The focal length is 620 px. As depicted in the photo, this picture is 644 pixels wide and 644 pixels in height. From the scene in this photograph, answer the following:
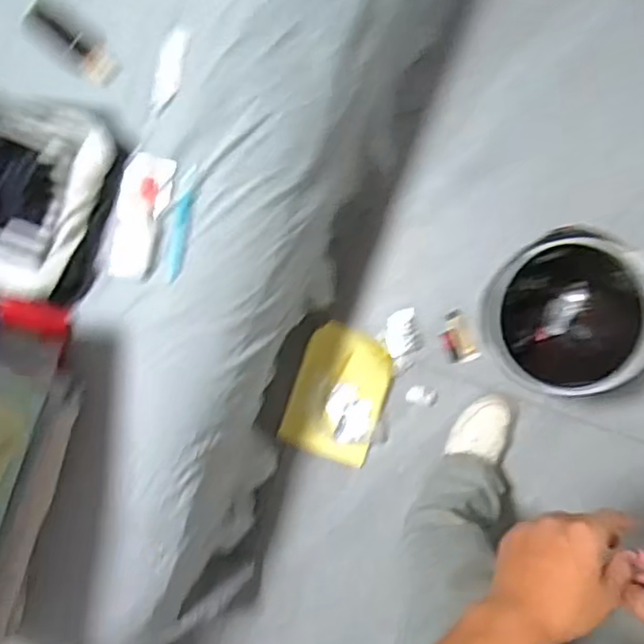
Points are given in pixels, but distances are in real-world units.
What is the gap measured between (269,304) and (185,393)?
182mm

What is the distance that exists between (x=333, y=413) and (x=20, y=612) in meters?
0.659

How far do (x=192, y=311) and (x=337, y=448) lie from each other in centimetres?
54.7

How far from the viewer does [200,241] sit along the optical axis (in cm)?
85.3

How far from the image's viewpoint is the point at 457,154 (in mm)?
1223

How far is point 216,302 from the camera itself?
0.877 metres

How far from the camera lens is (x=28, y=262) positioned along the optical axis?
2.578 feet

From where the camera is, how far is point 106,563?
35.59 inches

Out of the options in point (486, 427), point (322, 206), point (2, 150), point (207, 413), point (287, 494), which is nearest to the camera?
point (2, 150)

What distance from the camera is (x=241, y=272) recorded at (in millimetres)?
882

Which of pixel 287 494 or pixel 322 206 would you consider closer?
pixel 322 206

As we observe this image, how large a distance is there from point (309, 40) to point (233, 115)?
139mm

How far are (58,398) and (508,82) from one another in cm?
103.2

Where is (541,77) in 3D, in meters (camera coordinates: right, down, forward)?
(0.447, -0.499, 1.278)

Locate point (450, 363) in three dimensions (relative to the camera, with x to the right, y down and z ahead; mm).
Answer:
(263, 85, 1268)

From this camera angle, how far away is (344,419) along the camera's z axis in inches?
50.52

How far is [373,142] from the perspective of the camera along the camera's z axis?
1136 mm

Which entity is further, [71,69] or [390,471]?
[390,471]

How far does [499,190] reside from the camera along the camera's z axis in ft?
4.186

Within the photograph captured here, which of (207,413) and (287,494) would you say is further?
(287,494)

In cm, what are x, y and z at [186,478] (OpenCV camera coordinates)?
(-20.2, 23.4, 90.9)

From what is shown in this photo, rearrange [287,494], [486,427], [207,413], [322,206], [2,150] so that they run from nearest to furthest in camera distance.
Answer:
1. [2,150]
2. [207,413]
3. [322,206]
4. [486,427]
5. [287,494]

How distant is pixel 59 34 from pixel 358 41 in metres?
0.414
